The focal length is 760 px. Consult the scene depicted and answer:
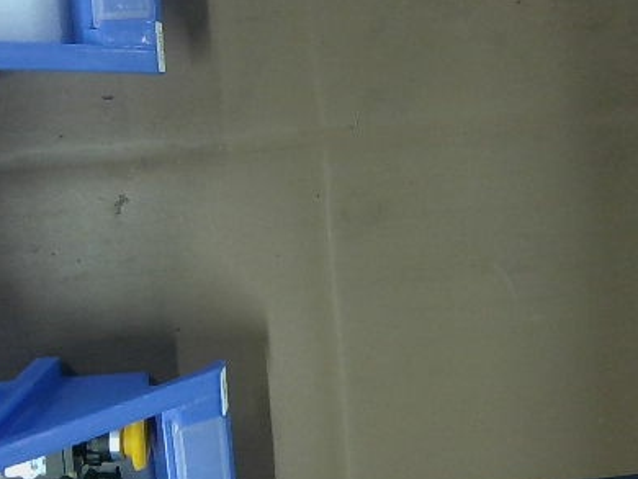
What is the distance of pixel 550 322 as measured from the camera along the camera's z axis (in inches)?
18.32

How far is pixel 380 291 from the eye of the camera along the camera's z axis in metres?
0.46

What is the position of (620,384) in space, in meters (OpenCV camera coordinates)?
(0.191, 0.092, 0.473)

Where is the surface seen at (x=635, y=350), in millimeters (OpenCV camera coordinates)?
(198, 70, 470)

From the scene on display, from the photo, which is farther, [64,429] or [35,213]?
[35,213]

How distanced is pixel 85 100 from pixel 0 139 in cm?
5.4

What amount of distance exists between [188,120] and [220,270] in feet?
0.30

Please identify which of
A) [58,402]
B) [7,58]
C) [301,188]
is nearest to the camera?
[7,58]

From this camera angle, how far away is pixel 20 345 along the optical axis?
0.46 m

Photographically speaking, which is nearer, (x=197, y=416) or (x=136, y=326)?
(x=197, y=416)

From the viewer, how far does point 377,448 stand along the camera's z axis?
18.76 inches

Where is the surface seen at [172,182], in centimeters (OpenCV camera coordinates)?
(-8.6, -3.3, 44.5)

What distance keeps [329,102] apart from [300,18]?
0.162 ft

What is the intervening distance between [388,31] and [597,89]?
12.7 cm

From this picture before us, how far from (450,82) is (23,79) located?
0.24 metres

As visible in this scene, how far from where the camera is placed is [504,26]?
43.4 centimetres

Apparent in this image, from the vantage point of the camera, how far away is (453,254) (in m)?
0.46

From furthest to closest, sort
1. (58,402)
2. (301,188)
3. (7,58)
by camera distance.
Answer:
(301,188), (58,402), (7,58)

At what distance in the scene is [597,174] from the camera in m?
0.45

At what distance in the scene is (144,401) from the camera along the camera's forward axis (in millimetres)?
375

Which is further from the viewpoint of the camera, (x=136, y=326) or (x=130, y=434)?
(x=136, y=326)

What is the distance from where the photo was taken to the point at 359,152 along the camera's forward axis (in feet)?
1.46

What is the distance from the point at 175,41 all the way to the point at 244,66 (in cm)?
4.1
